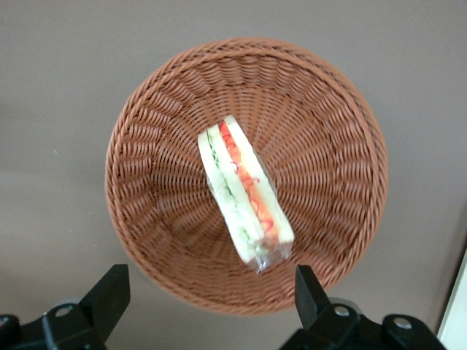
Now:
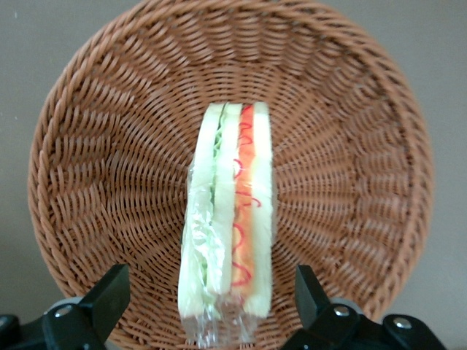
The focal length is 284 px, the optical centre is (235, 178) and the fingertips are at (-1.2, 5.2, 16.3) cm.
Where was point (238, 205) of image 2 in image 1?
[246, 188]
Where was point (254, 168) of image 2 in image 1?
[243, 160]
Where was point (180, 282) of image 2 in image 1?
[233, 245]
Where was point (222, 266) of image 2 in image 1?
[254, 226]
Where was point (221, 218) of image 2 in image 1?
[240, 200]
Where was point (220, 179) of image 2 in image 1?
[228, 178]
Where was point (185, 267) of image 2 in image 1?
[233, 236]
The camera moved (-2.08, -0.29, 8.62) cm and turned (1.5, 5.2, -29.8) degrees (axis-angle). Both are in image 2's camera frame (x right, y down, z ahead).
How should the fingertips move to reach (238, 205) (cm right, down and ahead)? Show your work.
Match in image 1: (246, 188)
Lens distortion: small
With the camera's turn undone = (246, 188) rotated by (-1.5, -5.2, 29.8) degrees = (213, 193)
Disparity in x = 213 - 238 = -25 px
Pixels from centre = 213 - 235 = -22 px
Depth = (focal length * move right - pixels from centre * move ahead) / disparity = (284 * (-2.08) - (-22) * 8.62) / (-25) = (-590.72 - (-189.64)) / (-25) = -401.08 / (-25) = 16.0 cm
Right of the camera = (x - centre x) * depth / focal length = (238 - 235) * 16.0 / 284 = 0.2 cm
Down from the camera = (y - centre y) * depth / focal length = (205 - 178) * 16.0 / 284 = 1.5 cm
From the fingertips = (right, down, depth) - fingertips = (0.2, 1.5, 16.0) - (-1.2, 5.2, 16.3) = (1.4, -3.7, -0.3) cm
Between the fingers? no
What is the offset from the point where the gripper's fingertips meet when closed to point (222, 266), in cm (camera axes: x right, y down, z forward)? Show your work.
Match in image 1: (254, 226)
Lens distortion: small
With the camera's turn undone = (254, 226) rotated by (-1.5, -5.2, 29.8) degrees = (201, 230)
Disparity in y = 230 - 266 = -36 px
Pixels from centre = 230 - 178 = 52 px
Depth = (focal length * move down - pixels from centre * move ahead) / disparity = (284 * (-0.29) - 52 * 8.62) / (-36) = (-82.36 - 448.24) / (-36) = -530.6 / (-36) = 14.7 cm
Right of the camera = (x - centre x) * depth / focal length = (222 - 235) * 14.7 / 284 = -0.7 cm
Down from the camera = (y - centre y) * depth / focal length = (266 - 178) * 14.7 / 284 = 4.6 cm
From the fingertips = (right, down, depth) - fingertips = (-0.7, 4.6, 14.7) - (-1.2, 5.2, 16.3) = (0.5, -0.6, -1.6) cm
Between the fingers? yes
